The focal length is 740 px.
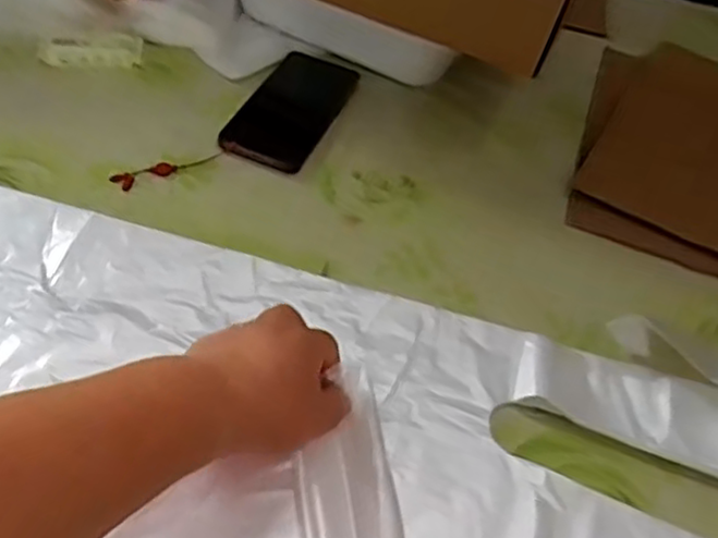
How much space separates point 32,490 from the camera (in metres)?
0.26

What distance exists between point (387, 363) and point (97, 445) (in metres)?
0.26

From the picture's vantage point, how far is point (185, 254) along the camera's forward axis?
1.760 feet

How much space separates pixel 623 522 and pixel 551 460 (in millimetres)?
52

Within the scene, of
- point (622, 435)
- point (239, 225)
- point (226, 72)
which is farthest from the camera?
point (226, 72)

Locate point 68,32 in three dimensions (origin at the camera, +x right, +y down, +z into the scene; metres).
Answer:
(-0.269, -0.220, 0.665)

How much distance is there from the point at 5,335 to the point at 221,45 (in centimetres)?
37.3

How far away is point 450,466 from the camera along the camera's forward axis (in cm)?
46.7

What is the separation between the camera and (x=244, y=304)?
0.52m

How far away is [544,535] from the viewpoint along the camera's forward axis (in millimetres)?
444

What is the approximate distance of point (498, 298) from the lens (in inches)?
22.41

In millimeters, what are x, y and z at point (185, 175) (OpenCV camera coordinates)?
(-143, -77, 604)

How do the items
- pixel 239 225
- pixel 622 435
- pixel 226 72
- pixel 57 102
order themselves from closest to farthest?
pixel 622 435, pixel 239 225, pixel 57 102, pixel 226 72

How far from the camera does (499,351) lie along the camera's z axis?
528 mm

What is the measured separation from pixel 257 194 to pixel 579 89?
36.9cm

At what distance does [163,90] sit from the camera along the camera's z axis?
2.187 ft

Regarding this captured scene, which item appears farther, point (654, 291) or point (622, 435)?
point (654, 291)

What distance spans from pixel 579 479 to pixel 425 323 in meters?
0.14

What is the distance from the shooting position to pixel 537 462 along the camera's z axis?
482 mm

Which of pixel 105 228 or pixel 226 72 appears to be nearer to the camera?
pixel 105 228

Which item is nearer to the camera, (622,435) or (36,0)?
(622,435)

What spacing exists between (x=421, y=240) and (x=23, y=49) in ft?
1.34

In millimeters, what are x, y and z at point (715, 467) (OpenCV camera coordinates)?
(224, 126, 498)
